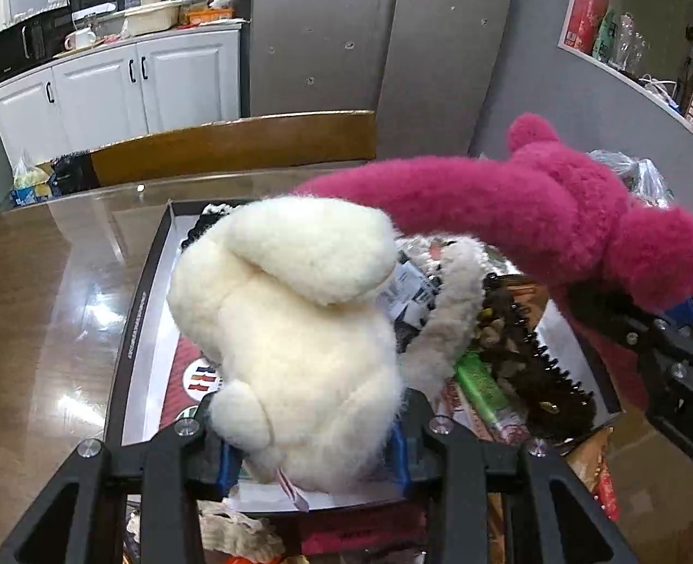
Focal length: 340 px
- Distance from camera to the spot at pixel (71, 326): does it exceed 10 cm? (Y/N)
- Y
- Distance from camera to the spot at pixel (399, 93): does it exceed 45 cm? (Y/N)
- Y
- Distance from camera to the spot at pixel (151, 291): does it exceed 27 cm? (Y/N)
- N
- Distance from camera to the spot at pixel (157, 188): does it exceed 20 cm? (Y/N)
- Y
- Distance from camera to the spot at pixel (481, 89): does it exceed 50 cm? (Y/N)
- Y
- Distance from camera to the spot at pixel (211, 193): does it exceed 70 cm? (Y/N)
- N
